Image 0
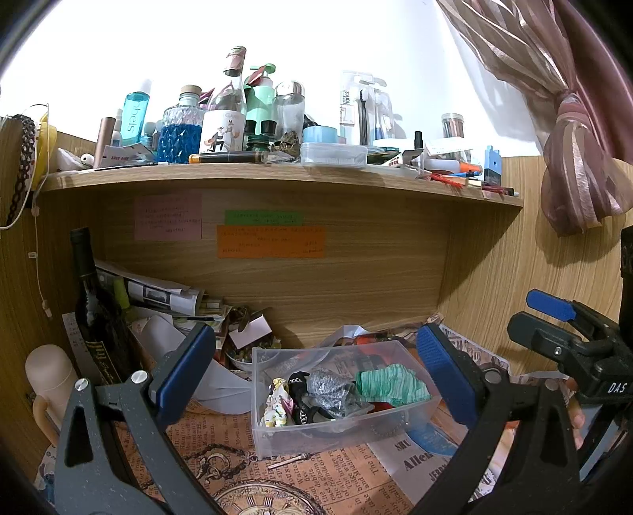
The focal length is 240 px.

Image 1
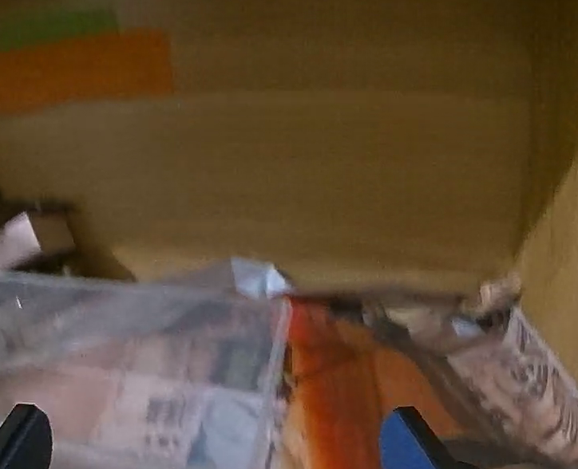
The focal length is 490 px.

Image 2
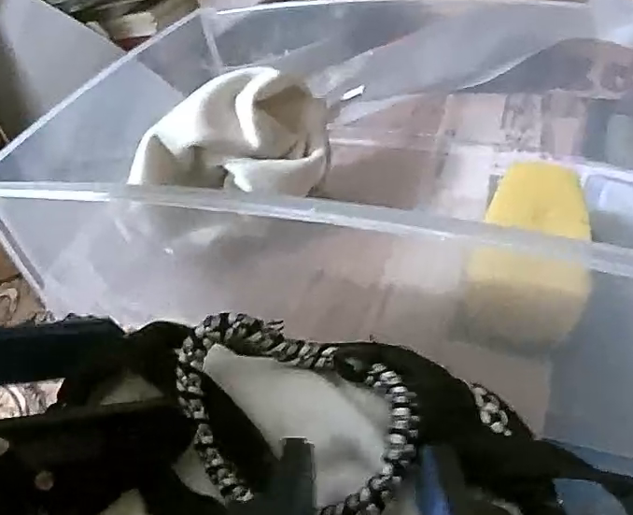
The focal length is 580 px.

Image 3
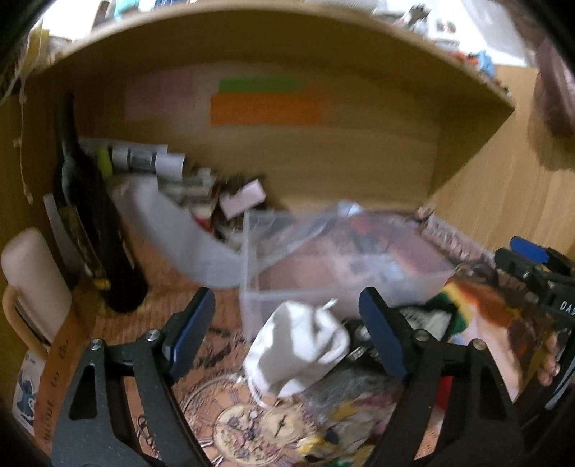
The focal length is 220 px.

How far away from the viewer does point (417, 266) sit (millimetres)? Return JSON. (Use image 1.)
{"value_mm": 456}
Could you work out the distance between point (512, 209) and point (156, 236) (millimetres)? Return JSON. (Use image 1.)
{"value_mm": 341}
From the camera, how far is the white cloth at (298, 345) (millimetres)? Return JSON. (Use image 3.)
{"value_mm": 140}
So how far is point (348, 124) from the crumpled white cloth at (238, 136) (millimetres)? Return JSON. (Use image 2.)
{"value_mm": 107}
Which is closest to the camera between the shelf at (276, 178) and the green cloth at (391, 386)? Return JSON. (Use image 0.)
{"value": "shelf"}
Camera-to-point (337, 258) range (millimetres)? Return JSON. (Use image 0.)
{"value_mm": 495}
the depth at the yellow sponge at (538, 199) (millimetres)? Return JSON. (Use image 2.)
{"value_mm": 178}
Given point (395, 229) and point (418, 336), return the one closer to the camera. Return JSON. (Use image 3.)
{"value": "point (418, 336)"}
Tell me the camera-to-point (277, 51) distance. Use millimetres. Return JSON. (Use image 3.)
{"value_mm": 258}
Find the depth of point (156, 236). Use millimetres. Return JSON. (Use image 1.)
{"value_mm": 464}
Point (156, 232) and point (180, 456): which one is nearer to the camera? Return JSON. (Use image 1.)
{"value": "point (180, 456)"}
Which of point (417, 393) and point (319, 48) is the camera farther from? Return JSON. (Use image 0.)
{"value": "point (319, 48)"}
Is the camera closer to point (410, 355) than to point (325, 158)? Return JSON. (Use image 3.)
{"value": true}
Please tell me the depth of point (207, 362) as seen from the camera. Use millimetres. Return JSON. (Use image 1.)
{"value_mm": 377}
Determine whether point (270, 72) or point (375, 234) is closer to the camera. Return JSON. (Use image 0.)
{"value": "point (270, 72)"}
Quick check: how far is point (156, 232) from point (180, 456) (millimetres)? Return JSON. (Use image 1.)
{"value_mm": 241}
